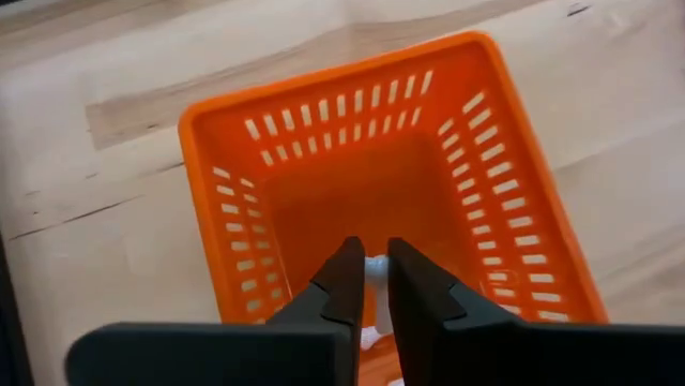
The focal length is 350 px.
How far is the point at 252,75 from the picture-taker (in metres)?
0.174

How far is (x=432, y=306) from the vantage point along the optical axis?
0.208 ft

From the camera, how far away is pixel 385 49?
180 mm

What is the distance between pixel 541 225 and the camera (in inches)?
4.60

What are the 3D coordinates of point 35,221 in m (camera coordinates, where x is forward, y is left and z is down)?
(0.156, 0.141, 0.012)

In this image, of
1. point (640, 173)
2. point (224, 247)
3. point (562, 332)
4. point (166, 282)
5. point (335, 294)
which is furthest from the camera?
point (640, 173)

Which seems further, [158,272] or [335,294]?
[158,272]

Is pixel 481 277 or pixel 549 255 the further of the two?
pixel 481 277

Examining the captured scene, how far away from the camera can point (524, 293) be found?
0.133m

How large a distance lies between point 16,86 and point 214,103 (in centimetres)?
13.2

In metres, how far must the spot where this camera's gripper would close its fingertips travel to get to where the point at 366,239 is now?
0.051

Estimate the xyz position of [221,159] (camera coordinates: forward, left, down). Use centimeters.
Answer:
(12.6, 4.5, -1.3)

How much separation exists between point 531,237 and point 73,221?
0.194 m

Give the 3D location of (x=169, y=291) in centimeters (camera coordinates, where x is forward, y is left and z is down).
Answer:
(15.4, 7.8, 4.3)

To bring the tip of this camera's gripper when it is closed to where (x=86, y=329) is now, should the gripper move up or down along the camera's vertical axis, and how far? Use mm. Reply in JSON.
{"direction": "down", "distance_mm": 39}

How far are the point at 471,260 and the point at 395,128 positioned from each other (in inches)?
2.76

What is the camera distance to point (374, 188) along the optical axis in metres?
0.165

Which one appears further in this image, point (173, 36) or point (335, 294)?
point (173, 36)

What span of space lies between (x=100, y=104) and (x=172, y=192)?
5.8 cm

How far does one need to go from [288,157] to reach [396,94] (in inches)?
2.10

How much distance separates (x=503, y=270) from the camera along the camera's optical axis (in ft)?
0.467

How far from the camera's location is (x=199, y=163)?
10.8 cm

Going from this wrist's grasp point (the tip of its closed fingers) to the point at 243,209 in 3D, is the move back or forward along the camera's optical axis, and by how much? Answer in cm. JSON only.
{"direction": "forward", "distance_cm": 2.5}

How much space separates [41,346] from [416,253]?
166mm

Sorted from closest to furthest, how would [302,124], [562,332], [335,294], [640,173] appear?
[562,332] < [335,294] < [302,124] < [640,173]

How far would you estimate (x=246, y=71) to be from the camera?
174 millimetres

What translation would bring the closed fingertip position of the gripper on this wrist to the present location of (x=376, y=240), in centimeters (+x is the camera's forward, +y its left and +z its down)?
(5.2, -0.5, 0.2)
